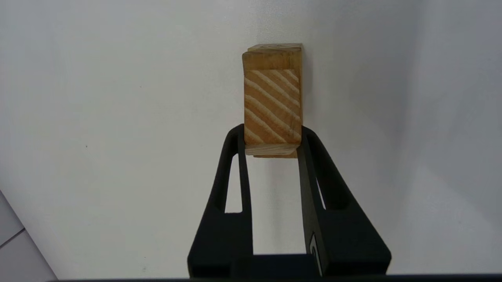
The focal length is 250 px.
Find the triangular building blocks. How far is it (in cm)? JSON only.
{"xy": [273, 106], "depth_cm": 10.9}
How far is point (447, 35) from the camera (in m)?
0.140
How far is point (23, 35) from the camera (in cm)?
19.3
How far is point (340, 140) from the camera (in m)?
0.180
